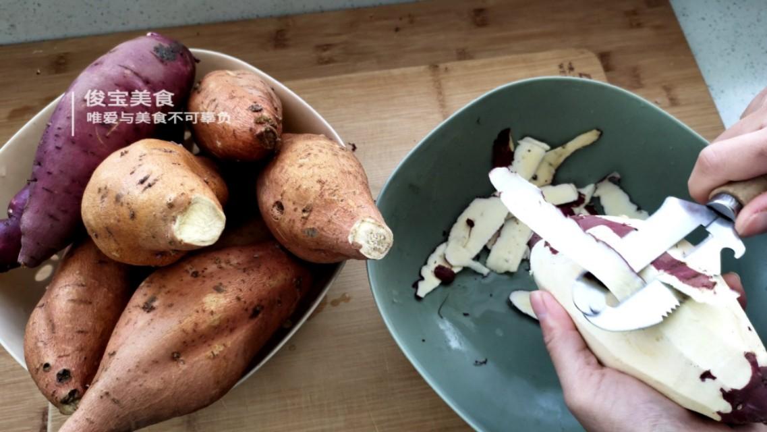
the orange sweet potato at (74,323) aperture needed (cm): 5.3
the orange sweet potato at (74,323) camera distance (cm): 54.3
